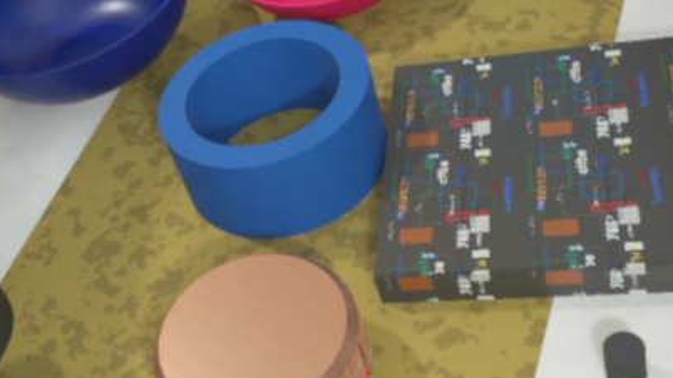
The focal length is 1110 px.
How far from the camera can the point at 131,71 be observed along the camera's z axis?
1.937 ft

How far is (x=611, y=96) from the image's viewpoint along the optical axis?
20.10 inches

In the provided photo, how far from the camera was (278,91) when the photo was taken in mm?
570

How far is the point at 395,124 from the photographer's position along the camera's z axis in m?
0.53
